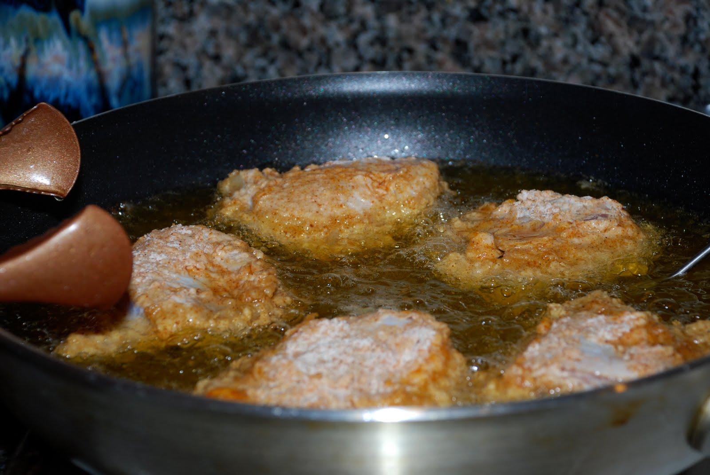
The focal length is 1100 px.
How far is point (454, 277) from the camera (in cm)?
50.2
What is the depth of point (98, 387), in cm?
35.5
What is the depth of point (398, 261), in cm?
52.0
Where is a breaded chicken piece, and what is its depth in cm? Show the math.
Location: (349, 365)
Endpoints: (198, 384), (460, 354)
Size in the image = √((460 - 198)² + (384 - 354)²) = 264 px
Real size ≈ 10.0 cm
Depth = focal length · real size / size in the image = 1100 · 10.0 / 264 = 41.7 cm
